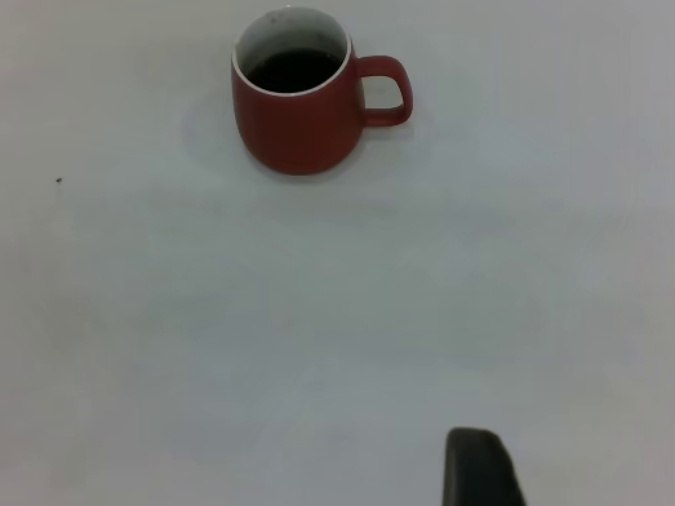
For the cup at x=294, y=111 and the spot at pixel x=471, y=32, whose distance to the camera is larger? the spot at pixel x=471, y=32
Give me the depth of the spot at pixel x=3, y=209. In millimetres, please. 566 millimetres
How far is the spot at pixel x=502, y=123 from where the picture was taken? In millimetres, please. 595 millimetres
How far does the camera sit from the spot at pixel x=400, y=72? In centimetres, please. 56 centimetres
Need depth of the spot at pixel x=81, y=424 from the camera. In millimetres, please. 486 millimetres
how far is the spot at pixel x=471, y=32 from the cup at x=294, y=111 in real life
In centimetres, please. 20 centimetres
